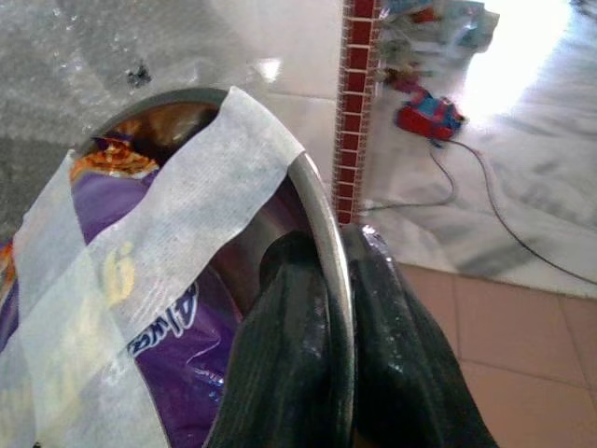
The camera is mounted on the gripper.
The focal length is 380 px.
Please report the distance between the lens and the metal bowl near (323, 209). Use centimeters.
7.9 cm.
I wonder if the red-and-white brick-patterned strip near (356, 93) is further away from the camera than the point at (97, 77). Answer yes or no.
Yes.
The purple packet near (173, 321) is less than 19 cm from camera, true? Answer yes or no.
Yes.
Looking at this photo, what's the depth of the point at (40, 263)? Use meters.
0.132 m.
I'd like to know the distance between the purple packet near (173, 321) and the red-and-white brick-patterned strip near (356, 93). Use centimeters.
81.6 cm.
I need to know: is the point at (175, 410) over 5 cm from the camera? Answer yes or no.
Yes.
